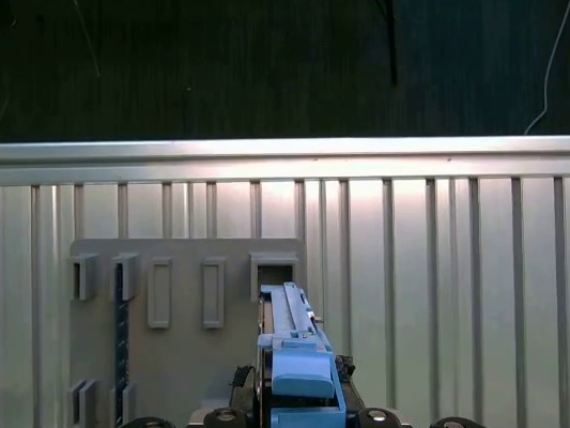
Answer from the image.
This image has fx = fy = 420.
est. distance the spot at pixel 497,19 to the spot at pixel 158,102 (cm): 100.1
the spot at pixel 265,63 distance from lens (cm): 118.8
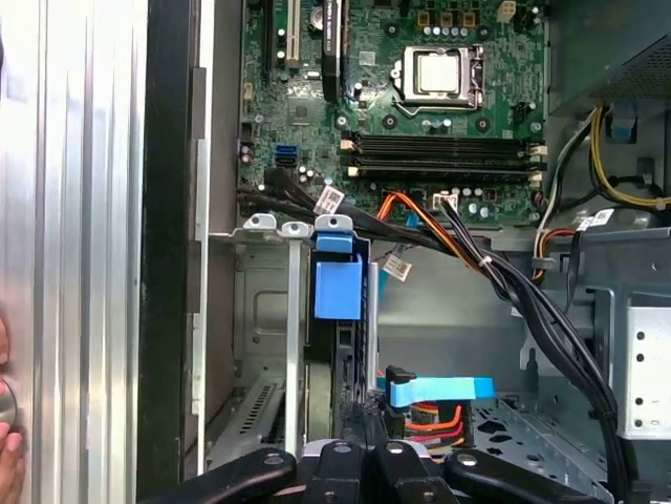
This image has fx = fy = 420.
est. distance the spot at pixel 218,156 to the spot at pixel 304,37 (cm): 13.7
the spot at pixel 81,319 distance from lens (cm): 34.9
